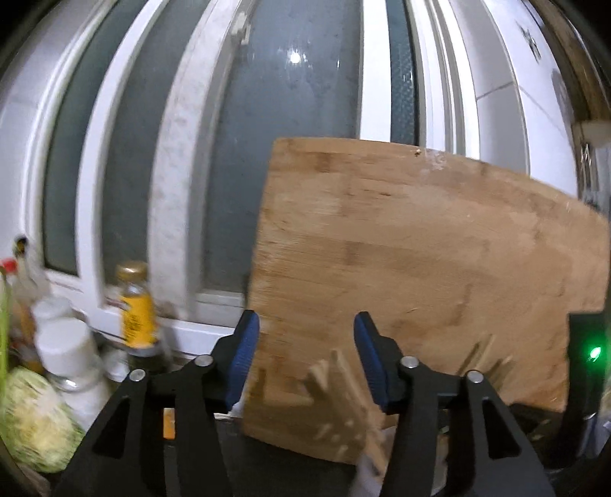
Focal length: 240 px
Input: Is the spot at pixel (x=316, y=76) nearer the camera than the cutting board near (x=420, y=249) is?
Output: No.
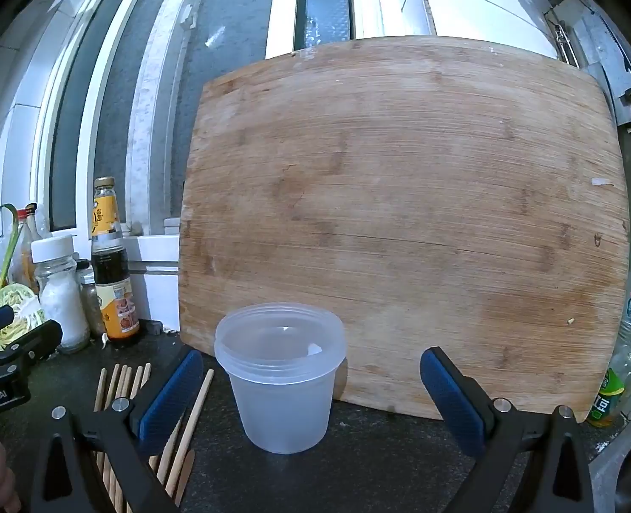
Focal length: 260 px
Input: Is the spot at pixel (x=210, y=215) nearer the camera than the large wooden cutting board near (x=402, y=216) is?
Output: No.
